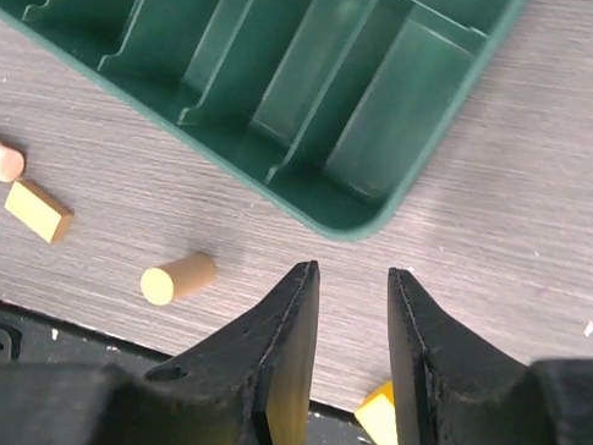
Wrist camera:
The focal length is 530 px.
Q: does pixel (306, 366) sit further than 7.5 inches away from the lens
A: Nope.
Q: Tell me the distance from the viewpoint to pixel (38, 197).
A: 16.6 inches.
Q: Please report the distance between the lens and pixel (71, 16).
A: 13.4 inches.
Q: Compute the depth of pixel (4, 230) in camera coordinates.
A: 18.0 inches.
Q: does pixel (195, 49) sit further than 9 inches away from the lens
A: Yep.
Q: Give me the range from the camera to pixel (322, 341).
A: 14.2 inches.
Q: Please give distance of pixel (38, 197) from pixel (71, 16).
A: 5.8 inches.
